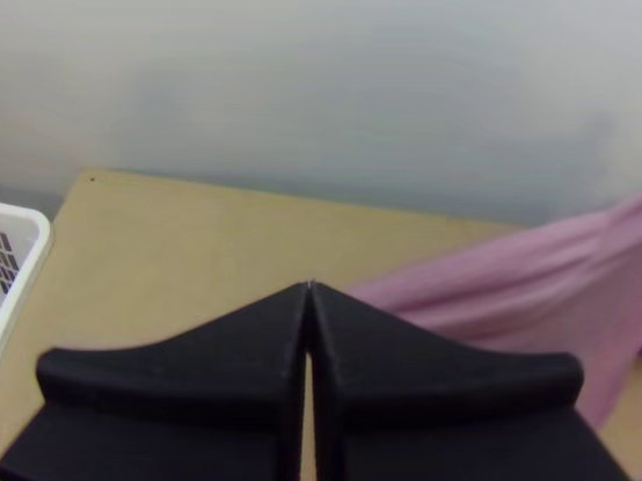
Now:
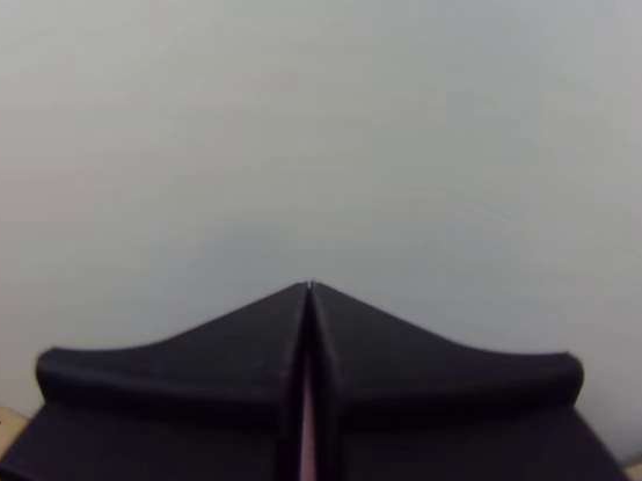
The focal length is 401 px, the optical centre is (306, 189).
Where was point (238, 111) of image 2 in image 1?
out of view
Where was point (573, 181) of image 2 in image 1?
[526, 8]
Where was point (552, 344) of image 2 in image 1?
[508, 106]
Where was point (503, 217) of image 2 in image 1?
[486, 16]
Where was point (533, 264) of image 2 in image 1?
[500, 48]
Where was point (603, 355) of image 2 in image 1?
[540, 129]
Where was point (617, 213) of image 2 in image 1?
[551, 35]
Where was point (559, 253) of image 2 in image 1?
[514, 46]
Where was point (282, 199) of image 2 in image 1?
out of view
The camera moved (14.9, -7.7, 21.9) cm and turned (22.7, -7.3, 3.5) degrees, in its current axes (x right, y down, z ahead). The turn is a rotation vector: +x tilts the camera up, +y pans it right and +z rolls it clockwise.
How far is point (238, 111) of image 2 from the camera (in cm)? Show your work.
In image 1: out of view, so can't triangulate
Estimated depth ≈ 24.6 cm
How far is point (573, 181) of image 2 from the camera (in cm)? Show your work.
In image 1: (526, 8)
Lens distortion: too large to triangulate
Estimated depth ≈ 25.4 cm
